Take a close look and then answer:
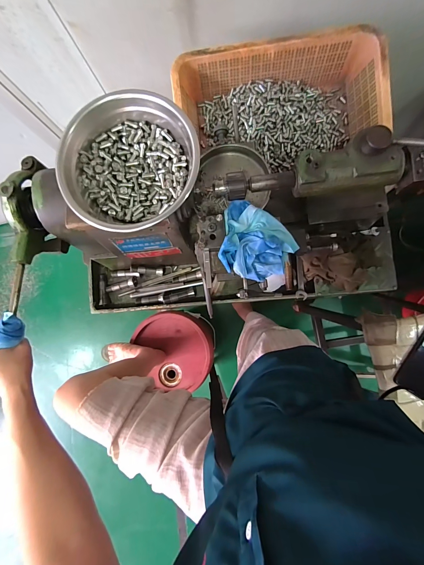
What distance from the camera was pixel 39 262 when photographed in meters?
1.43

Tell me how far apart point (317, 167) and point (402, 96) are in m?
0.86

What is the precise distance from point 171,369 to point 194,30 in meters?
0.97

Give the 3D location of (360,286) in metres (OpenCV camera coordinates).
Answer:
(0.326, 0.009, 0.575)

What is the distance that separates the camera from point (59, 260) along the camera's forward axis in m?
1.42

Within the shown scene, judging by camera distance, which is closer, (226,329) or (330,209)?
(330,209)

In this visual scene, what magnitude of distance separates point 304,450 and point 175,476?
317mm

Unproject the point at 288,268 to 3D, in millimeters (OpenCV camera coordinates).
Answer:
(177, -32, 611)

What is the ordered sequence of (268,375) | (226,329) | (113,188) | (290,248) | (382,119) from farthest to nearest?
(226,329) → (382,119) → (268,375) → (290,248) → (113,188)

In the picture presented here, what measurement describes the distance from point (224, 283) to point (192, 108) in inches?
16.30

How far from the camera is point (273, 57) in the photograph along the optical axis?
0.54 m

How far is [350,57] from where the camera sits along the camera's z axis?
0.56m

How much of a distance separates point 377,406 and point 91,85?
3.030 feet

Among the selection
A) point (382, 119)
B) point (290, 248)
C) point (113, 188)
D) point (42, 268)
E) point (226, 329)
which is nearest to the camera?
point (113, 188)

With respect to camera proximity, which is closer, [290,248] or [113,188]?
[113,188]

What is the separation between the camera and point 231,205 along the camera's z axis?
0.41 metres

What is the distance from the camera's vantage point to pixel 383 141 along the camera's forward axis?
0.36 metres

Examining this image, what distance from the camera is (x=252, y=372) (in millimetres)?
488

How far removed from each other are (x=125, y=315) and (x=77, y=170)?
106.5cm

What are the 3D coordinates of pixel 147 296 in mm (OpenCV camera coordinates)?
(-157, 34, 641)

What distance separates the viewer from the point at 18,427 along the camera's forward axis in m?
0.34

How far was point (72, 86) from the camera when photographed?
687 mm

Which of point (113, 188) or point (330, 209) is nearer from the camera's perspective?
point (113, 188)
